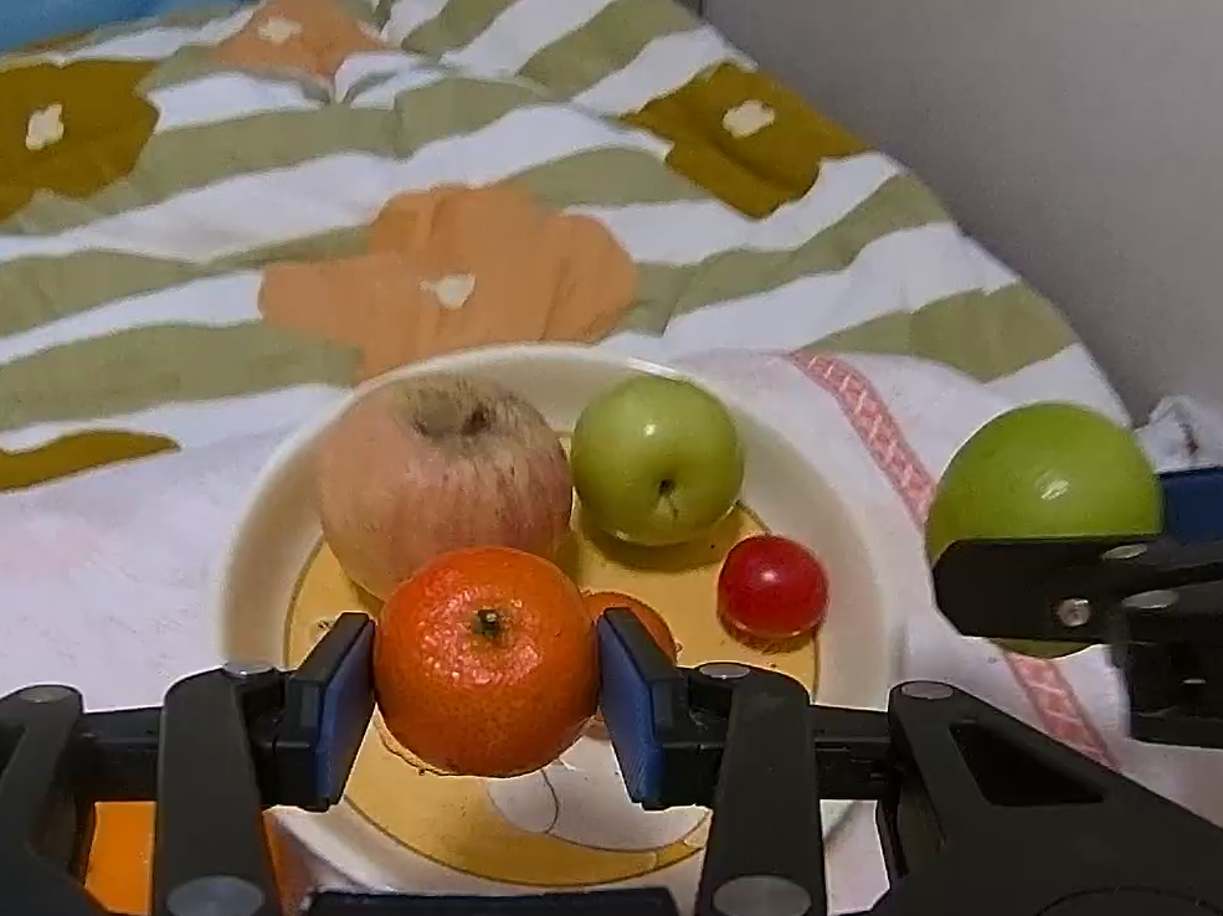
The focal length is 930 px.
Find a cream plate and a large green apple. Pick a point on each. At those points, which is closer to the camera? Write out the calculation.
Cream plate: pixel (412, 826), depth ~ 23.1 cm
Large green apple: pixel (653, 456), depth ~ 27.0 cm
Depths: 23.1 < 27.0
Closer: cream plate
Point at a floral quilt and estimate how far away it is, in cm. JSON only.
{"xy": [143, 237], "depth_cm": 72.9}
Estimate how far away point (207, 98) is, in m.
0.79
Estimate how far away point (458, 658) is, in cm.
13.1
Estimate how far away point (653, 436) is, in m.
0.27
